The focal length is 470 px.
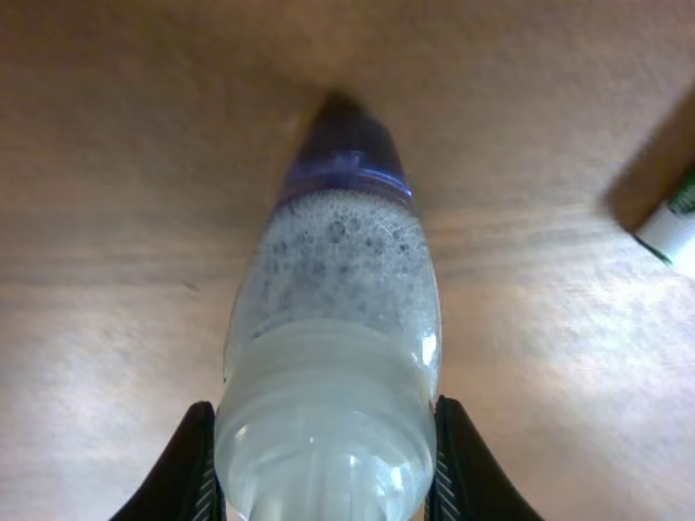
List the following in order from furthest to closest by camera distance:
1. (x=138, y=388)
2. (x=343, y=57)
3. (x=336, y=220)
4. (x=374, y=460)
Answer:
(x=138, y=388) > (x=343, y=57) > (x=336, y=220) > (x=374, y=460)

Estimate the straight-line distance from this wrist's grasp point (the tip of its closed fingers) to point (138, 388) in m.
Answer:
0.172

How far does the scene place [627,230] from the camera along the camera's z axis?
20.6cm

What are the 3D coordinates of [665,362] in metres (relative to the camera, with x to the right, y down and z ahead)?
(0.163, 0.052, 0.244)

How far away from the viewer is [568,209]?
199 mm

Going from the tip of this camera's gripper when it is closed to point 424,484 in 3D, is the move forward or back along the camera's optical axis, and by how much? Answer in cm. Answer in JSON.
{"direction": "back", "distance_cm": 3.3}

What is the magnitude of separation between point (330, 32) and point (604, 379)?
8.50 inches

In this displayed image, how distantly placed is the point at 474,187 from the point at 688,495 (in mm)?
264

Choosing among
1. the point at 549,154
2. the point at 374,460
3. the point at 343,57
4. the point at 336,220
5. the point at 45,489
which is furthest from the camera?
the point at 45,489

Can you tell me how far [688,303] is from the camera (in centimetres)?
22.7

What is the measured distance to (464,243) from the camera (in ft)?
0.668

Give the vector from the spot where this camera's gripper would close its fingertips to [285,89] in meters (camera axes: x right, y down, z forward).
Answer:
(-0.018, -0.096, 0.074)

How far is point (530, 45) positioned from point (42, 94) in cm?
17.5

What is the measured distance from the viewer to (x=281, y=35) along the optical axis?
161 mm

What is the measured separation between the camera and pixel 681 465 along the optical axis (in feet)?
0.931

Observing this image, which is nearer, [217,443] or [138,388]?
[217,443]

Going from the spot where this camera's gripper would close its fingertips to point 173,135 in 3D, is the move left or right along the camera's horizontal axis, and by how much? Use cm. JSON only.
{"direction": "left", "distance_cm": 6.2}

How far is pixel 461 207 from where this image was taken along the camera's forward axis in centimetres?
19.6

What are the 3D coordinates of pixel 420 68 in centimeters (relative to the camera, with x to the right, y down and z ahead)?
(2.6, -6.9, 16.9)

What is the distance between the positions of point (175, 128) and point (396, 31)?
87 mm

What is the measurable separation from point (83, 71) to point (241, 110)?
0.184 feet

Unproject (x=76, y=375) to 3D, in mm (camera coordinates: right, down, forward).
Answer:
(-133, 56, 225)

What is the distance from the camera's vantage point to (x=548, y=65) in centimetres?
17.1

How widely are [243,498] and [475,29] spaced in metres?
0.161

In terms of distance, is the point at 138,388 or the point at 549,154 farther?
the point at 138,388

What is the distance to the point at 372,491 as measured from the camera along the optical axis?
0.068 m

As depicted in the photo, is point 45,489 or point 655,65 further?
point 45,489
